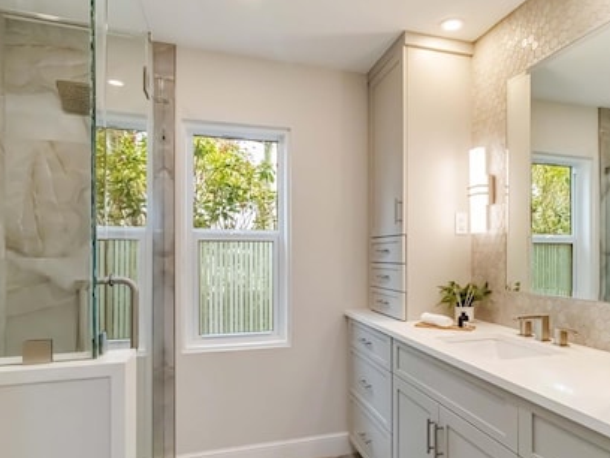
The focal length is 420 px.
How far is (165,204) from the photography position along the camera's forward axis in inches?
105

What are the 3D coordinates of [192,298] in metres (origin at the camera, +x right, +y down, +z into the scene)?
(-0.67, 0.44, 2.70)

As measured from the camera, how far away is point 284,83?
2.81 meters

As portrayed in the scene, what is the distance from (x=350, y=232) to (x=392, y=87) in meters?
0.93

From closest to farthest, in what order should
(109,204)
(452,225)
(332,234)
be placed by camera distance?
1. (109,204)
2. (452,225)
3. (332,234)

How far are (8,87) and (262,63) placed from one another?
1346 mm

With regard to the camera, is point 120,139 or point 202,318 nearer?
point 120,139

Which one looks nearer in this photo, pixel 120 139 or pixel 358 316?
pixel 120 139

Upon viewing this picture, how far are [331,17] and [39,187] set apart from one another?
154cm

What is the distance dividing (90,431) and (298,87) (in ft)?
7.41

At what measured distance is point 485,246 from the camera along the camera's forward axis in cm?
225

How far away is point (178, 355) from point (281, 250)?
879 mm

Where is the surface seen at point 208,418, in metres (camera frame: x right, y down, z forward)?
(-0.56, 1.15, 2.58)

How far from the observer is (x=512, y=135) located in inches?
81.1

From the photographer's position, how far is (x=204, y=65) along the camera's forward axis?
108 inches

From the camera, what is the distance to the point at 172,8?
231cm

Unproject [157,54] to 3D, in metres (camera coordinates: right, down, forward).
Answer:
(-0.82, -1.00, 2.69)

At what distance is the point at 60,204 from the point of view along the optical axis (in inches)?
65.3

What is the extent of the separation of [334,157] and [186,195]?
946mm

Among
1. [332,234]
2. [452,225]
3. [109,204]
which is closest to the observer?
[109,204]

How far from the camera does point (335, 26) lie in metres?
2.33

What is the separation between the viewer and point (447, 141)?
93.6 inches

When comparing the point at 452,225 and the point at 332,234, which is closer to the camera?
the point at 452,225
